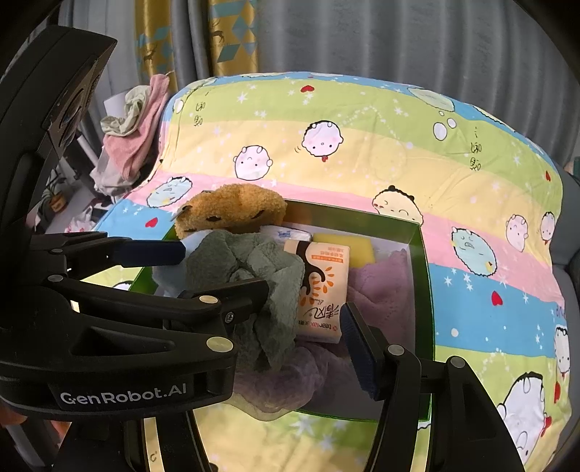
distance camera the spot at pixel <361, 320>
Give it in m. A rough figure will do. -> about 0.09 metres
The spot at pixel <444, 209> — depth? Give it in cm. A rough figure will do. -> about 33 centimetres
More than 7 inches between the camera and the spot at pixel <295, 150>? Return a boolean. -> true
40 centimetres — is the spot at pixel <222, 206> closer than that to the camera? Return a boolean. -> true
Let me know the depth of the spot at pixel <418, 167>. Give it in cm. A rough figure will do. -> about 33 centimetres
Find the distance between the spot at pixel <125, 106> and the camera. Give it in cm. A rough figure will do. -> about 40 centimetres
